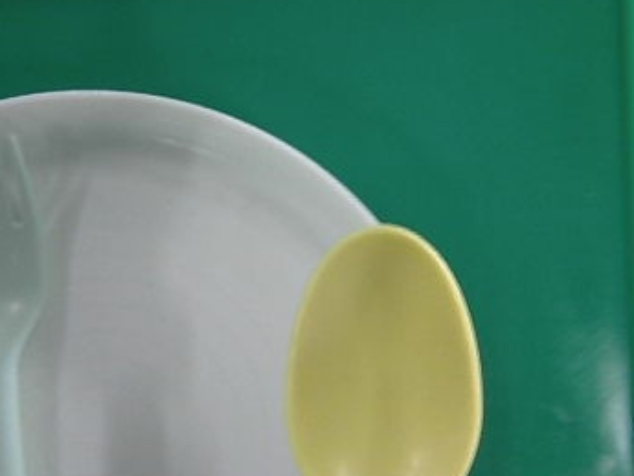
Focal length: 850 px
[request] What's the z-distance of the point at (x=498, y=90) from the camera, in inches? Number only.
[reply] 9.1
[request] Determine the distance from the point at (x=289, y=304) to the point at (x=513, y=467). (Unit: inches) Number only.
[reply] 3.1
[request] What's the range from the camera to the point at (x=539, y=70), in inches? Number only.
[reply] 9.1
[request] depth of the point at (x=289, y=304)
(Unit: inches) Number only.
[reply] 8.8
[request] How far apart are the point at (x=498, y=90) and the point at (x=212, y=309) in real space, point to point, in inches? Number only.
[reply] 3.8
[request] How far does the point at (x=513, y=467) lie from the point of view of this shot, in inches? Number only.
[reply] 9.5
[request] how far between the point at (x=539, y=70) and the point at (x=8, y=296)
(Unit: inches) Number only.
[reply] 6.0
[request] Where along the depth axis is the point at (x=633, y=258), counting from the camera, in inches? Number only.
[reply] 9.3
